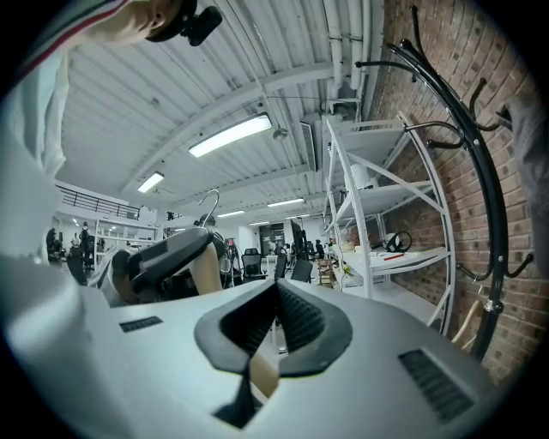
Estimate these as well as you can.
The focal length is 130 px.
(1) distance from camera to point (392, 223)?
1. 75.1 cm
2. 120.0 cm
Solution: 2.
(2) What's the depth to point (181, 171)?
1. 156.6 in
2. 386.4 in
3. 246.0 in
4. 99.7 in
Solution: 4.
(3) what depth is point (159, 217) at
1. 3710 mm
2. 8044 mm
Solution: 1.
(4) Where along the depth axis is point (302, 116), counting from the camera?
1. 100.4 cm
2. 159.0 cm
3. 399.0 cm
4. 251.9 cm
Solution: 2.
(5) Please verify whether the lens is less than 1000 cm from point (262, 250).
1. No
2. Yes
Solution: 2.
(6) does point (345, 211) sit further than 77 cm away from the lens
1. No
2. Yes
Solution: 2.
